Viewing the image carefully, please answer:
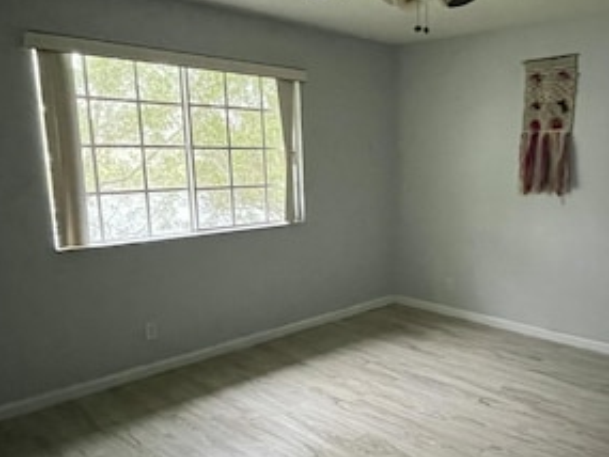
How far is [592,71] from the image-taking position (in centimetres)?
353

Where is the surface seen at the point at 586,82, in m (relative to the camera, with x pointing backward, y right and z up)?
(-3.57, 2.12, 1.09)

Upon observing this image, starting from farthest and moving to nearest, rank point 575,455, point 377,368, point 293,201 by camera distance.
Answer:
1. point 293,201
2. point 377,368
3. point 575,455

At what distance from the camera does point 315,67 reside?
14.6 feet

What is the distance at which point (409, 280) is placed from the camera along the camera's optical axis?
5126 mm

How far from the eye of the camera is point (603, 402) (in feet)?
9.17

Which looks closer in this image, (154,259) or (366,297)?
(154,259)

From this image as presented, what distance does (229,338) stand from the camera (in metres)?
4.14

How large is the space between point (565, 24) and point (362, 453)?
132 inches

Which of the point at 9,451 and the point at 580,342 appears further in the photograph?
the point at 580,342

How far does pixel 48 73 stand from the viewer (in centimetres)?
332

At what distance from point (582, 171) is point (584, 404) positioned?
178 centimetres

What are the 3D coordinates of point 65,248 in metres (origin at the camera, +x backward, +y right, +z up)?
(-3.42, -1.36, -0.14)

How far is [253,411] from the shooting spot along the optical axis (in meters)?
3.10

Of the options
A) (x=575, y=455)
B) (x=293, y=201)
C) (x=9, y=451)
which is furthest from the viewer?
(x=293, y=201)

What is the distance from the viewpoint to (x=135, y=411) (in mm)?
3221

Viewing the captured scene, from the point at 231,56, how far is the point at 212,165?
80 centimetres

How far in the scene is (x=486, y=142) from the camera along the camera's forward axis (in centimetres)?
430

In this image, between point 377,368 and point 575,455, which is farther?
point 377,368

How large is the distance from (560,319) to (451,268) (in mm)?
1138

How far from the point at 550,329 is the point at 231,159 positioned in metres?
2.90

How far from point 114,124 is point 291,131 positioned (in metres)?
1.33

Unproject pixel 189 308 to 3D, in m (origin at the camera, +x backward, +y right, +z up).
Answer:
(-3.92, -0.77, -0.59)
